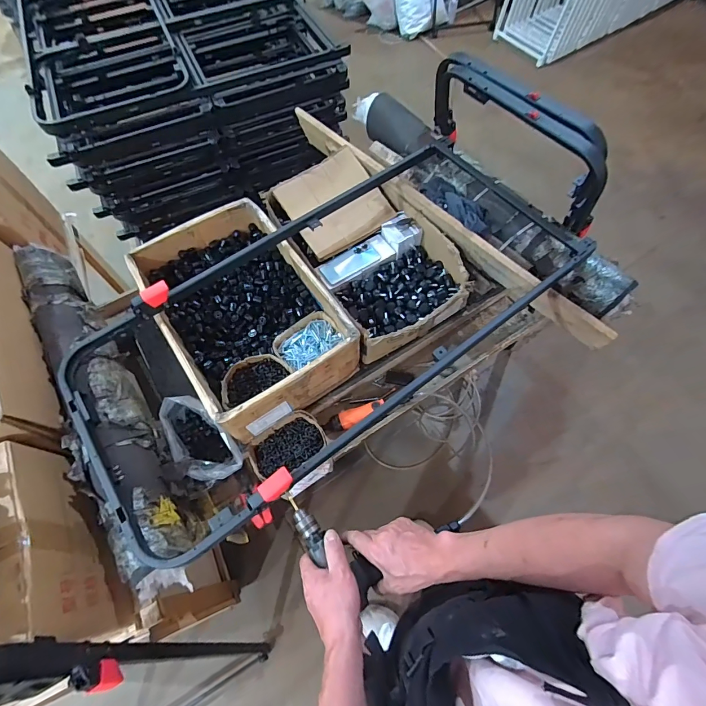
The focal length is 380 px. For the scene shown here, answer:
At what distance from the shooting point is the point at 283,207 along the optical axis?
3.493ft

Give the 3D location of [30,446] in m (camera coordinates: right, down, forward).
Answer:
(-0.580, 0.169, 0.681)

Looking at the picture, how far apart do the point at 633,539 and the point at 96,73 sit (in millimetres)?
2213

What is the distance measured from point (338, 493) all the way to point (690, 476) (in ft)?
3.732

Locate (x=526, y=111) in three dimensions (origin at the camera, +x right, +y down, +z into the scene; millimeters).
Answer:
(395, -549, 860)

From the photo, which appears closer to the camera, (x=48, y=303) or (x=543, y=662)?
(x=543, y=662)

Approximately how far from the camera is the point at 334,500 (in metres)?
1.465

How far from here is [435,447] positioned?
1495 mm

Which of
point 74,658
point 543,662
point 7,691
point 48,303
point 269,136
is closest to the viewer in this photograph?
point 543,662

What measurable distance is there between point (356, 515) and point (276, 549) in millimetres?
321

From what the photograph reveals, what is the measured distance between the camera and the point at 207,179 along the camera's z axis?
1.585 m

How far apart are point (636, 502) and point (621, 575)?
4.135 ft

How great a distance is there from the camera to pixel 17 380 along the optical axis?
71.5 cm

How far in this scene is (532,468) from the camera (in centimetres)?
157.4

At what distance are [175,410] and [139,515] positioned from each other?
28.1 centimetres

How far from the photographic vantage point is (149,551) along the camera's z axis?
2.024ft

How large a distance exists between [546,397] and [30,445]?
1695mm

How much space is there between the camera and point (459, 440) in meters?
1.510

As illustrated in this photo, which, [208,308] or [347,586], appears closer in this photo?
[347,586]

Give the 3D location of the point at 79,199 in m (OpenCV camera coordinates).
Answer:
(-1.588, -0.888, 2.194)

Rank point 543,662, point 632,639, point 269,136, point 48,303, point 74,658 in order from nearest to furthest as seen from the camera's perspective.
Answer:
point 632,639 < point 543,662 < point 74,658 < point 48,303 < point 269,136

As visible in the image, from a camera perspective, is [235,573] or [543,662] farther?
[235,573]

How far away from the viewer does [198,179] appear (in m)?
1.574
